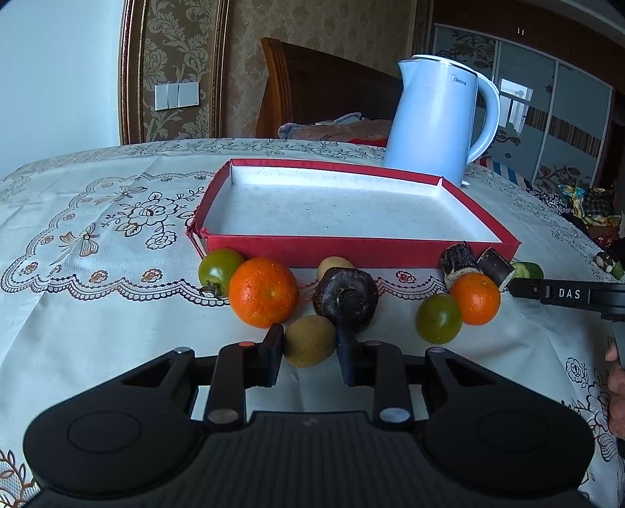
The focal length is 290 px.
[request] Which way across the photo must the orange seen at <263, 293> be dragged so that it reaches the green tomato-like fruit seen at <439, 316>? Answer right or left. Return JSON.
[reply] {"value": "right"}
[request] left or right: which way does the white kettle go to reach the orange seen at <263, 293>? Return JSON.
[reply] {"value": "left"}
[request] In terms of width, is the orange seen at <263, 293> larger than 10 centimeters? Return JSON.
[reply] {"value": false}
